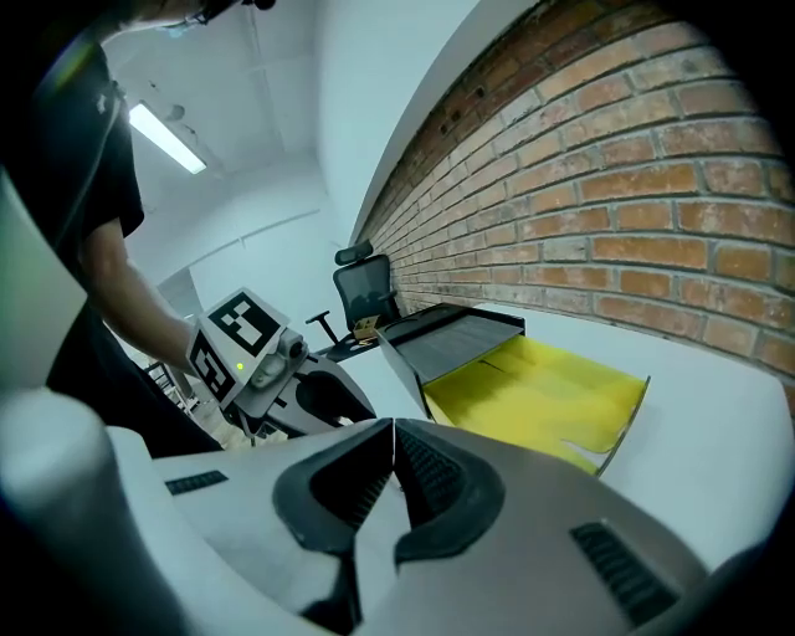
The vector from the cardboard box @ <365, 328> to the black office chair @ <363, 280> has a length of 41 centimeters.
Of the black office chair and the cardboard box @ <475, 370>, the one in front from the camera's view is the cardboard box.
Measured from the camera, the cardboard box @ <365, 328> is 139 centimeters away.
